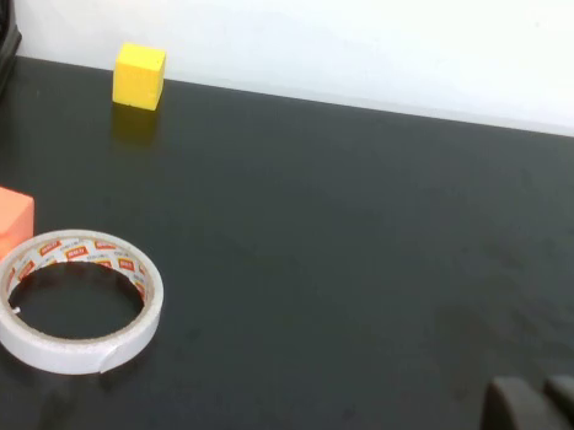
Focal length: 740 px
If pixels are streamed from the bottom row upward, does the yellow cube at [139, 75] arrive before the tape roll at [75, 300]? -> no
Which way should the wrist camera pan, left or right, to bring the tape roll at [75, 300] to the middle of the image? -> left
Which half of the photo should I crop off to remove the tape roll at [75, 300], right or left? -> left
